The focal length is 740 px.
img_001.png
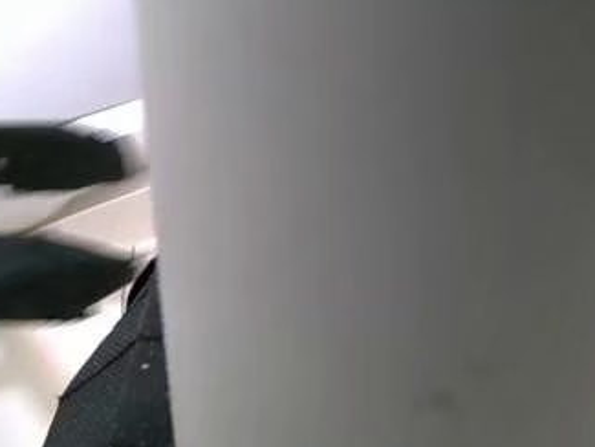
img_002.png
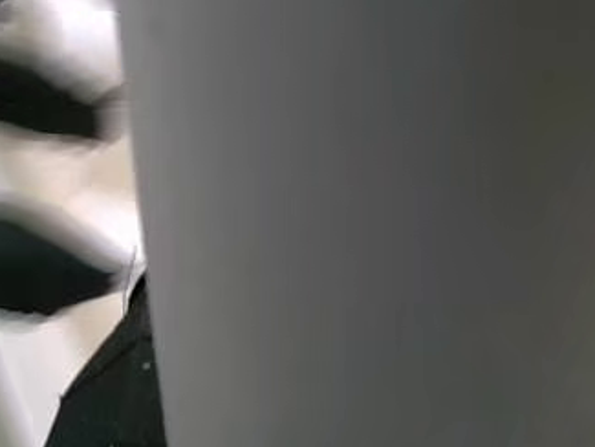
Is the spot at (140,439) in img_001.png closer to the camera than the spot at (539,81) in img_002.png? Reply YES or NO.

NO

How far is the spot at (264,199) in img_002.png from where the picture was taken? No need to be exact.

2 in

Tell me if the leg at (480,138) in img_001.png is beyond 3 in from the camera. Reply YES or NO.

NO

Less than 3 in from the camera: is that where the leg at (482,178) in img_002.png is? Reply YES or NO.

YES

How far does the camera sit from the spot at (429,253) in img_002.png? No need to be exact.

2 in

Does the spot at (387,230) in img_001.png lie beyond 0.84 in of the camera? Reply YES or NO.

YES

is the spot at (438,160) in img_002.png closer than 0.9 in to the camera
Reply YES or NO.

NO

